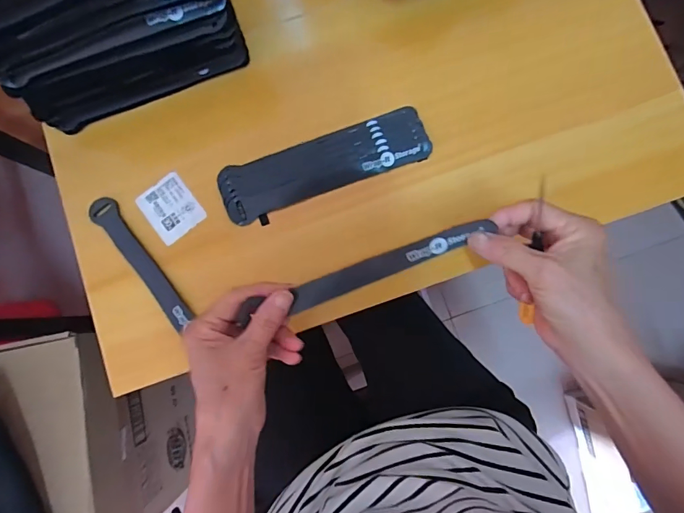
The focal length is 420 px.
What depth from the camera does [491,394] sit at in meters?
0.48

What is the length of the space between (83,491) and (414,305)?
0.47 m

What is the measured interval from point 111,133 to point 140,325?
195 millimetres

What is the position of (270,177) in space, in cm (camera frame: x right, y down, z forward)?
(-6.9, -7.7, 40.5)

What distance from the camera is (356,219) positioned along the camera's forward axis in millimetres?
390

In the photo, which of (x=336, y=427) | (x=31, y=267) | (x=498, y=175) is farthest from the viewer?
(x=31, y=267)

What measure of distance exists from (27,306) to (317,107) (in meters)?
0.97

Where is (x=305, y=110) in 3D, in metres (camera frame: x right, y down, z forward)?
(-0.038, -0.150, 0.429)

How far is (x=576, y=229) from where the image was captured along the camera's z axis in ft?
0.93

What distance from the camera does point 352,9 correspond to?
0.43 meters

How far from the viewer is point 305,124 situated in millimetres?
427

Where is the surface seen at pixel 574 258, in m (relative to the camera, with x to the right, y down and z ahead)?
(0.153, 0.001, 0.275)

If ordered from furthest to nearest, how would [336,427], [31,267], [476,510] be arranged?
[31,267] → [336,427] → [476,510]

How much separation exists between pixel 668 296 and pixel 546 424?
40.5 centimetres

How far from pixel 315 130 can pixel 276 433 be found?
0.34 metres

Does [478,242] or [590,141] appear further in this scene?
[590,141]

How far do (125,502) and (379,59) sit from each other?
0.66 meters

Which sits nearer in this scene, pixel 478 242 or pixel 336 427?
pixel 478 242

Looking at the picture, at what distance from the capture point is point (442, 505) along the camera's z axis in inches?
12.28

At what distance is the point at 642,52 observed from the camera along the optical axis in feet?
1.32

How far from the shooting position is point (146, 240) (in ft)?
1.32

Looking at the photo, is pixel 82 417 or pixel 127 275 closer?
pixel 127 275

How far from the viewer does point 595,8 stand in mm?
410
